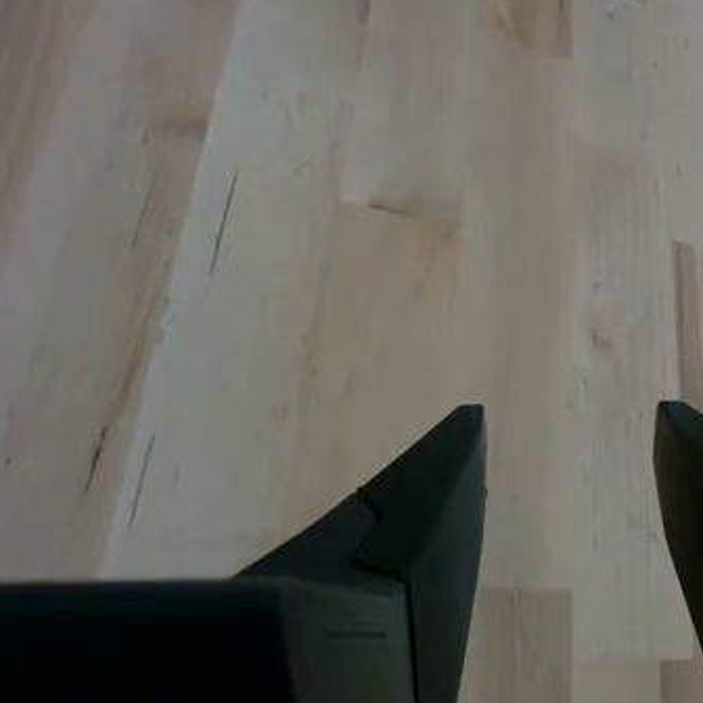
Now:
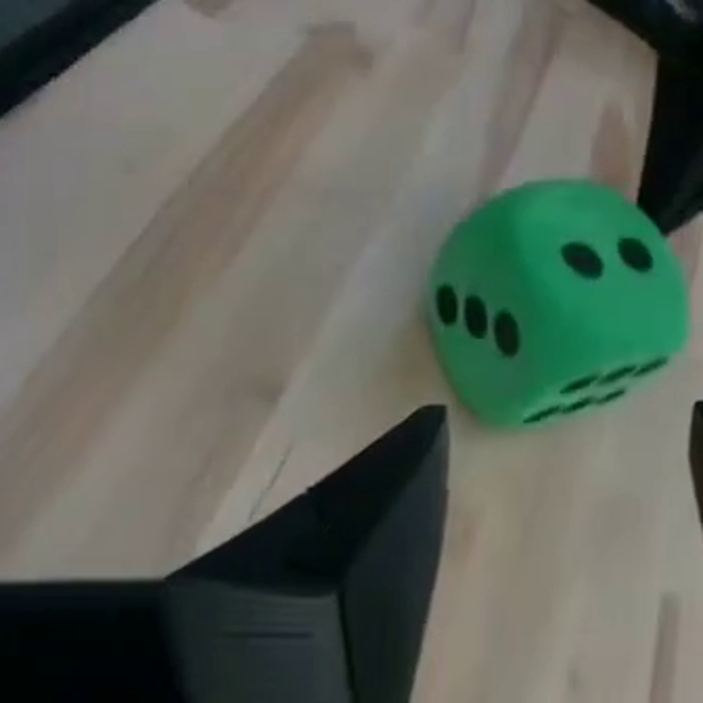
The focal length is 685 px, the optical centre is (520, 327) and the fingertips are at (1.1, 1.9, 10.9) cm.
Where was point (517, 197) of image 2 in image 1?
out of view
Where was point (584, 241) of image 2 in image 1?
out of view
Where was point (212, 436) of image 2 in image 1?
[143, 183]
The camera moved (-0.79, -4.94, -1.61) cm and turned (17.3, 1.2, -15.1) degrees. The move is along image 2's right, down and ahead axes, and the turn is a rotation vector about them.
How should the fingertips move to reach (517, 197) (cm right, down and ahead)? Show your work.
In image 1: out of view, so can't triangulate
Depth ≈ 25.6 cm
Right of the camera = (x - centre x) · depth / focal length = (517 - 520) · 25.6 / 685 = -0.1 cm
Down from the camera = (y - centre y) · depth / focal length = (197 - 327) · 25.6 / 685 = -4.9 cm
From the fingertips = (right, down, depth) - fingertips = (-0.1, -4.9, 25.6) - (1.1, 1.9, 10.9) = (-1.2, -6.8, 14.7) cm
Would closing now pinch that exact spot? no
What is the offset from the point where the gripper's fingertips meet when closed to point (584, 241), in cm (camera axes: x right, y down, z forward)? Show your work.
In image 1: out of view, so can't triangulate
Depth ≈ 25.2 cm
Right of the camera = (x - centre x) · depth / focal length = (584 - 520) · 25.2 / 685 = 2.4 cm
Down from the camera = (y - centre y) · depth / focal length = (241 - 327) · 25.2 / 685 = -3.2 cm
From the fingertips = (right, down, depth) - fingertips = (2.4, -3.2, 25.2) - (1.1, 1.9, 10.9) = (1.3, -5.1, 14.3) cm
Would closing now pinch that exact spot? no
